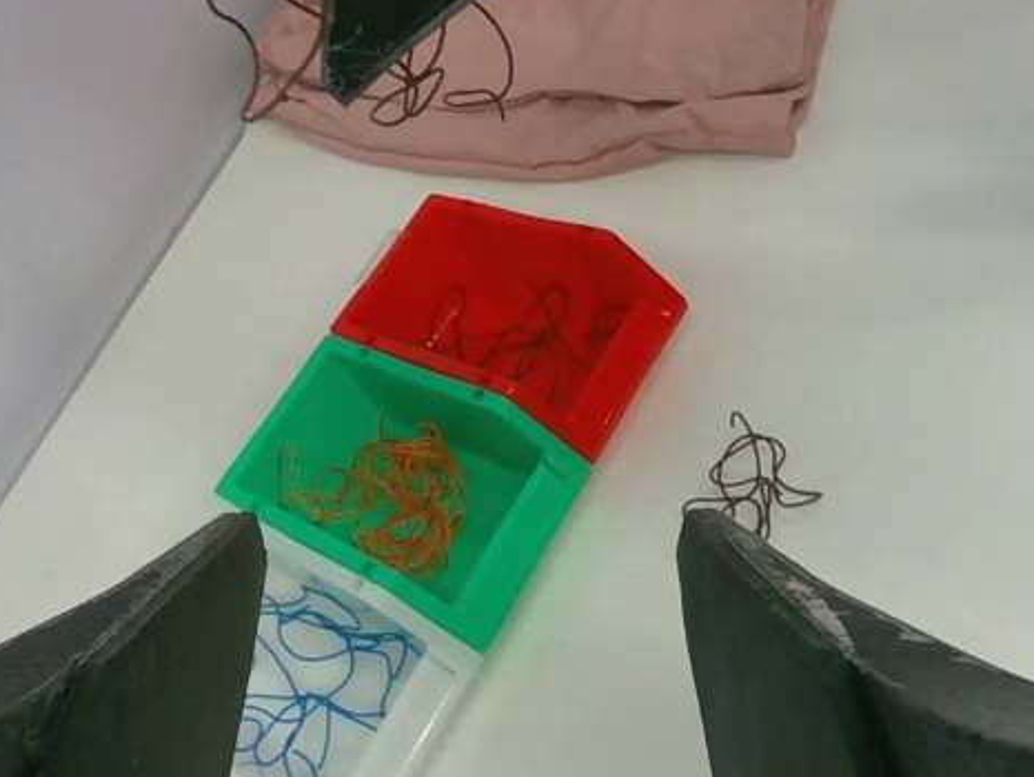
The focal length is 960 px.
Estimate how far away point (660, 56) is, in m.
0.715
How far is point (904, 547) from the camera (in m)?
0.482
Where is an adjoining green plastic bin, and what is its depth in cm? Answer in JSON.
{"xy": [358, 387], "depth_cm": 61.1}
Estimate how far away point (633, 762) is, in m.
0.473
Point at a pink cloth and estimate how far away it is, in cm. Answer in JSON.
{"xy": [664, 9], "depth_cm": 74.6}
